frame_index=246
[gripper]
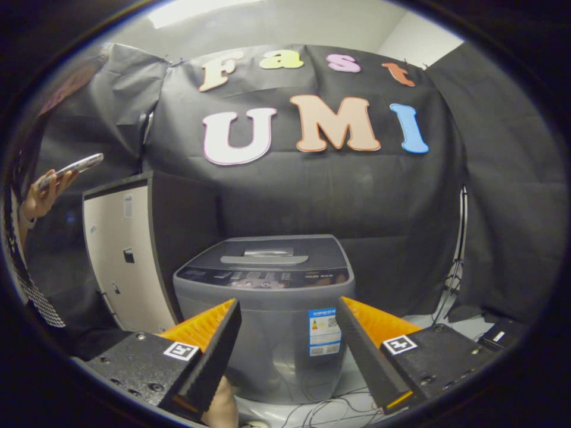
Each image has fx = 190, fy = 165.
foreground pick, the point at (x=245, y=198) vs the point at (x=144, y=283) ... the point at (x=144, y=283)
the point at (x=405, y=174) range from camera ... 590mm
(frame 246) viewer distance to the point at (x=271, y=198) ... 615mm
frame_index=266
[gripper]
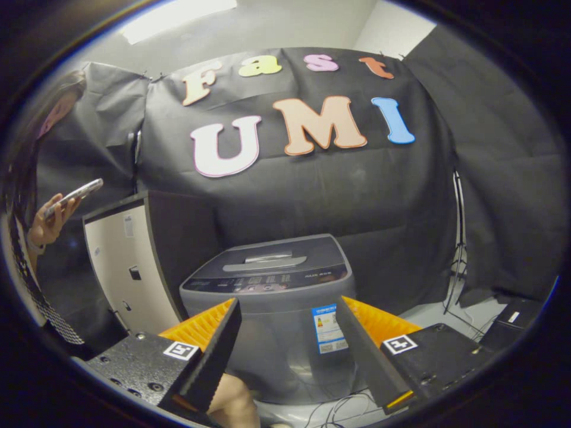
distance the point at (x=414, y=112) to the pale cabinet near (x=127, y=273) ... 1318mm
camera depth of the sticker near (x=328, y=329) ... 253mm
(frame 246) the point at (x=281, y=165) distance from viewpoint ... 610mm
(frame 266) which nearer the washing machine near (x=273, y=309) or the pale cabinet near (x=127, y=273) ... the washing machine
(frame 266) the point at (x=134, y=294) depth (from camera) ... 328mm
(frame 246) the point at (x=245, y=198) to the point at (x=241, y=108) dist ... 395mm
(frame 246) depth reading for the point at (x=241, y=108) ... 615mm
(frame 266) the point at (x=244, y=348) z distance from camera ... 272mm
